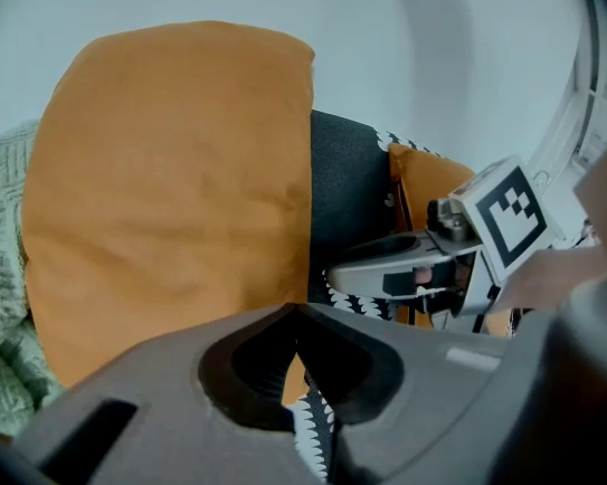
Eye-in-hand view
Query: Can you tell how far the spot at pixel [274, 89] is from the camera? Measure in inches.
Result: 5.0 inches
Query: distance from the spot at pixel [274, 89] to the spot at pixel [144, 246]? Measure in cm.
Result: 18.2 centimetres
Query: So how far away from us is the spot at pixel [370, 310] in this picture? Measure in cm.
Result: 35.2 centimetres
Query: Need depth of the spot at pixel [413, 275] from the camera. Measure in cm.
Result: 11.6 centimetres
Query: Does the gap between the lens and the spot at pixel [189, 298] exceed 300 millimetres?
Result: No
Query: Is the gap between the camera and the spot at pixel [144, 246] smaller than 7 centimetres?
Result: No
